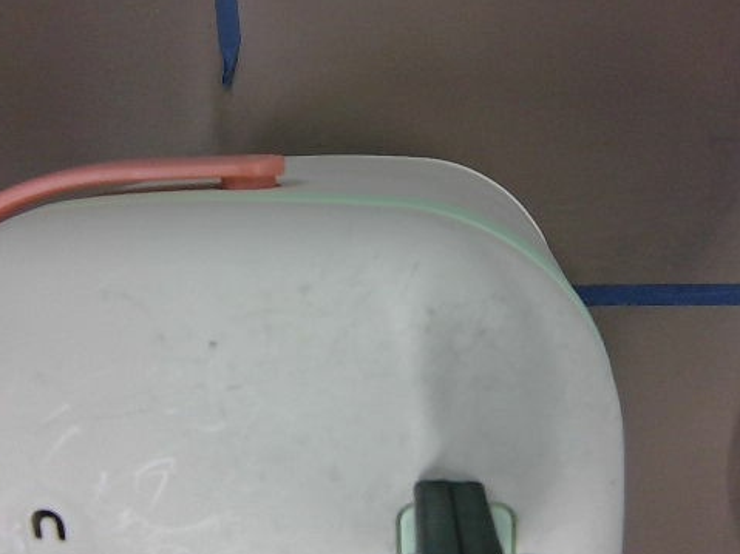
* **the surface at column 640, row 77 / the surface at column 153, row 510 distance:** 25 centimetres.
* **the surface at column 513, row 218 / the surface at column 697, row 434 distance:** 16 centimetres.
* **the surface at column 655, row 405 / the surface at column 564, row 477 distance:** 20 centimetres.
